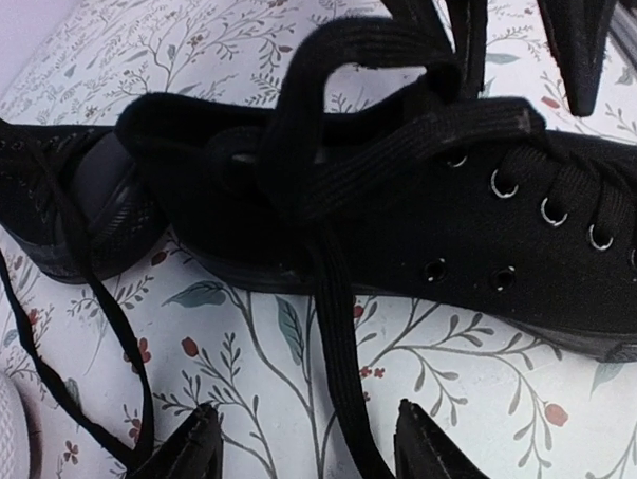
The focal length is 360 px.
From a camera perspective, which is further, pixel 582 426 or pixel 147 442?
pixel 147 442

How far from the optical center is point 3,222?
0.168 metres

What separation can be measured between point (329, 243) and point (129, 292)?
117 millimetres

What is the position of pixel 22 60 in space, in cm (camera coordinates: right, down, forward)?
(-47.0, -28.7, 38.8)

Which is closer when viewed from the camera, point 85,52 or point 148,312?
point 148,312

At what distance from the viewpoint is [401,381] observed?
0.392 feet

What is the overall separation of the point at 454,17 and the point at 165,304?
0.181m

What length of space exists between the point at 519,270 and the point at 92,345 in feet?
0.605

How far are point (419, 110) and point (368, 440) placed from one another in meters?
0.102

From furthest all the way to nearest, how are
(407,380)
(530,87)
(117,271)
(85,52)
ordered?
(85,52)
(530,87)
(117,271)
(407,380)

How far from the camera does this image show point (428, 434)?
74 mm

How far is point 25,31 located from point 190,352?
61.8 centimetres

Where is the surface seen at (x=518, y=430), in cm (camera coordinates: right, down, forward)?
(7.1, 6.7, 10.2)

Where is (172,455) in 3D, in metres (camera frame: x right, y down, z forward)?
(-0.031, 0.047, 0.064)

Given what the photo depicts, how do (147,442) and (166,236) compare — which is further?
(166,236)

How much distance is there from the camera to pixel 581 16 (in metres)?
0.069

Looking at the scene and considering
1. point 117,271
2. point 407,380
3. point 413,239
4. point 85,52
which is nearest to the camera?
point 413,239

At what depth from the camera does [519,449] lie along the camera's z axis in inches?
3.89

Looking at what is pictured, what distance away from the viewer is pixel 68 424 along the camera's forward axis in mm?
134

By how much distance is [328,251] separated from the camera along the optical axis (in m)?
0.098

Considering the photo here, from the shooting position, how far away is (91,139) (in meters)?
0.153

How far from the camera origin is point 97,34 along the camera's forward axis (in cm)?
33.6

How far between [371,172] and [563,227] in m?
0.055
